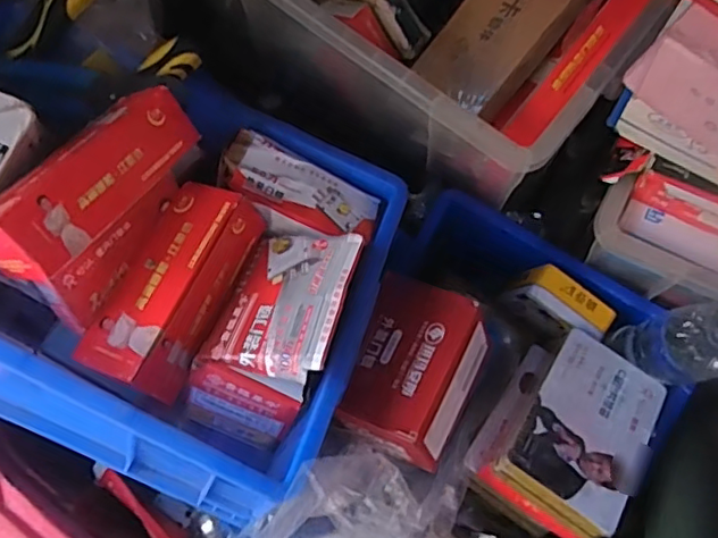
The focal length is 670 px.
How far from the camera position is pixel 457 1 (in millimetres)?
683

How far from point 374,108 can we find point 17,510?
485 millimetres

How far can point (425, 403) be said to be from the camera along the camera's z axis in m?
0.515

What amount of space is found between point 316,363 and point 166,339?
111mm

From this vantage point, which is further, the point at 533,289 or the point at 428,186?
the point at 428,186

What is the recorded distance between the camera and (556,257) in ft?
2.141

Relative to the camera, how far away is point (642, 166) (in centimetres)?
55.6

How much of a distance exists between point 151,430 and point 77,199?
0.203 m

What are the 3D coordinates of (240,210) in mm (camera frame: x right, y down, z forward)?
(-93, -46, 520)

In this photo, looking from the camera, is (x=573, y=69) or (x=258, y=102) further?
(x=258, y=102)

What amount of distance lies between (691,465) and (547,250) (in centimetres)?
22.8

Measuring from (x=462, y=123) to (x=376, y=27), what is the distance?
206 millimetres

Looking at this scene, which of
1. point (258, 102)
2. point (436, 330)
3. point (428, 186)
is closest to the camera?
point (436, 330)

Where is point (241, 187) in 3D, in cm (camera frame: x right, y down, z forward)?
(-9.6, -6.7, 54.5)

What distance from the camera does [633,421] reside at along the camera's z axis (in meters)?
0.571

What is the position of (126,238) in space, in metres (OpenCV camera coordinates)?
(-0.179, -0.023, 0.512)

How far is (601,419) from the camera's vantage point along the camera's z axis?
0.563 m

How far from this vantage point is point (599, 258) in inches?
25.53

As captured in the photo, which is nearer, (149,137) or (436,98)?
(149,137)

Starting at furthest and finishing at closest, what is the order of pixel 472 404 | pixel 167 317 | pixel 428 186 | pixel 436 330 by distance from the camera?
pixel 428 186
pixel 472 404
pixel 436 330
pixel 167 317

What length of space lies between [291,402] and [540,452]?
0.205 meters

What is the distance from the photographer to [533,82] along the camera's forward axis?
650 millimetres

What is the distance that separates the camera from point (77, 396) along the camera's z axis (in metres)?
0.526
